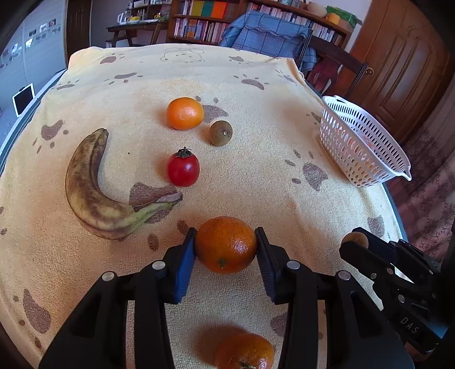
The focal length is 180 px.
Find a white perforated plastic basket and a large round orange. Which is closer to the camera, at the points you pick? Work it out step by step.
White perforated plastic basket: pixel (365, 151), depth ≈ 15.4 cm
Large round orange: pixel (225, 242), depth ≈ 9.7 cm
Comparison: 9.7 < 15.4
Closer to the camera: large round orange
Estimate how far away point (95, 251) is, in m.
0.101
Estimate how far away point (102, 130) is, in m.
0.142
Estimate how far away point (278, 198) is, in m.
0.170
